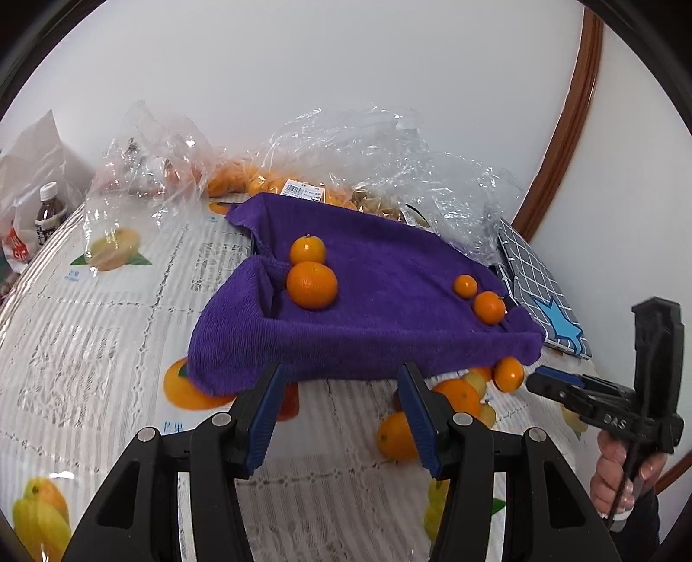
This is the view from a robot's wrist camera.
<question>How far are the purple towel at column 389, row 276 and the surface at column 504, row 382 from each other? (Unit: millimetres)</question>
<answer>169 millimetres</answer>
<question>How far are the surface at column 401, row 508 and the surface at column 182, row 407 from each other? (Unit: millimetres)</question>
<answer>136 millimetres</answer>
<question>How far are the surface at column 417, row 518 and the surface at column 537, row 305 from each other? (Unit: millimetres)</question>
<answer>433 millimetres</answer>
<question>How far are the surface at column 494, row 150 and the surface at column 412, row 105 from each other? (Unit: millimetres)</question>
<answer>255 millimetres</answer>
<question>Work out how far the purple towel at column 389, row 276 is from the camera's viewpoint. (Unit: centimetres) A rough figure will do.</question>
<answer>30 centimetres</answer>
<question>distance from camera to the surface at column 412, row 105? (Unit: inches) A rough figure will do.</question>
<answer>16 inches</answer>
